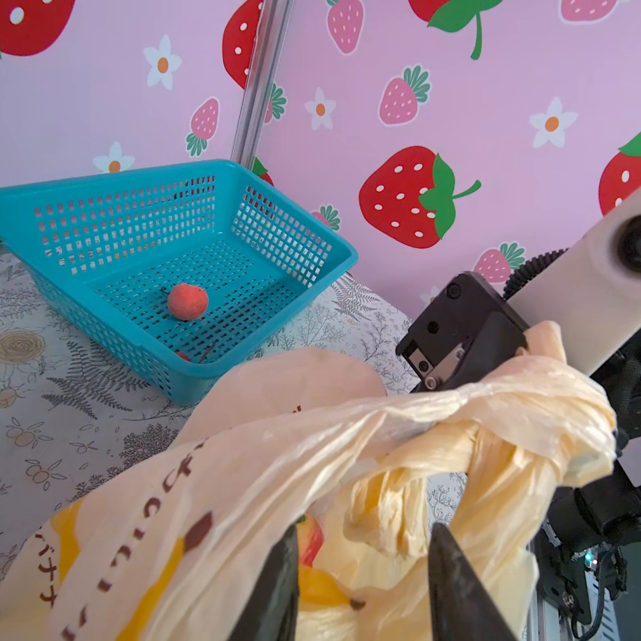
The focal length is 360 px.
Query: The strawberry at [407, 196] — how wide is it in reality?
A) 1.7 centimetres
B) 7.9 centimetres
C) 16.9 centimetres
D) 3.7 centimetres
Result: C
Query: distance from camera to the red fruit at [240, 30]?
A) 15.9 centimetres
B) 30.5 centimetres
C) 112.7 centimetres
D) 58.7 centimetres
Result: D
